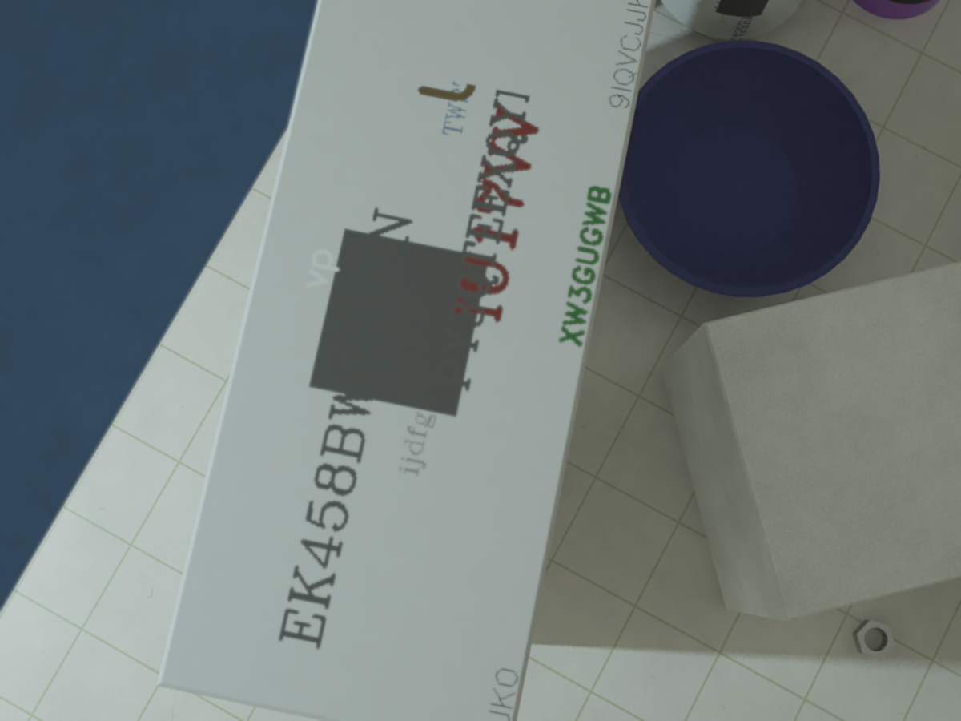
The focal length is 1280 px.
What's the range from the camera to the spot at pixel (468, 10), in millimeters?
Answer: 221
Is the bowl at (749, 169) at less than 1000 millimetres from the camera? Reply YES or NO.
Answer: YES
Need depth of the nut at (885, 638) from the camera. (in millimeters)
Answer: 488
